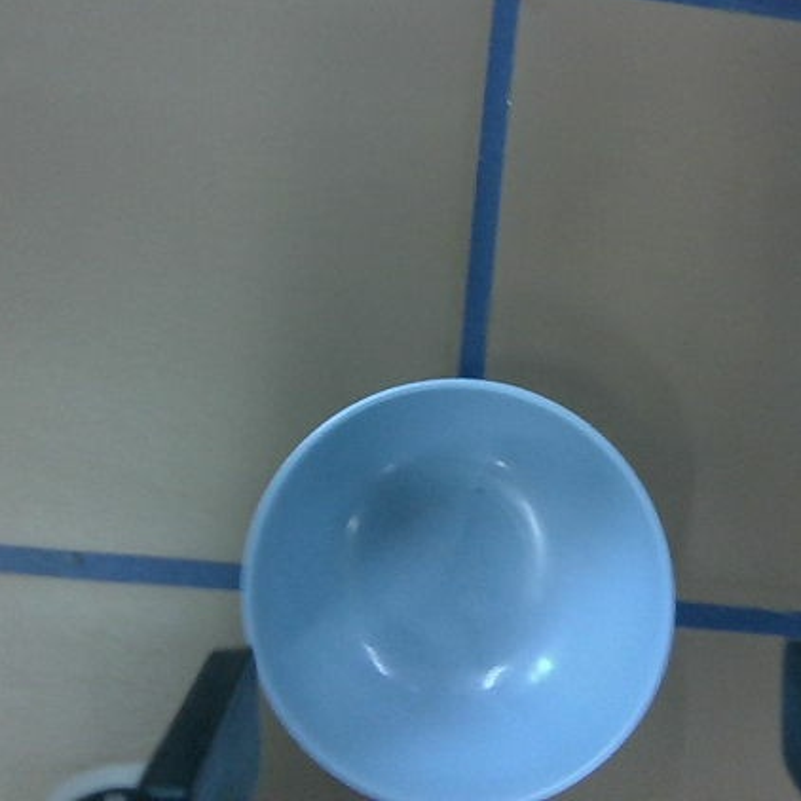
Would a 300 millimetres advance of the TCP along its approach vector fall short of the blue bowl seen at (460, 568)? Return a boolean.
false
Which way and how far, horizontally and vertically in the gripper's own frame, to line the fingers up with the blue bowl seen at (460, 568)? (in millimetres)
It's 8 millimetres to the left and 41 millimetres down in the gripper's frame.
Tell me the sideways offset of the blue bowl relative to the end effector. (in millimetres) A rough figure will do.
Close to 8 millimetres to the left.
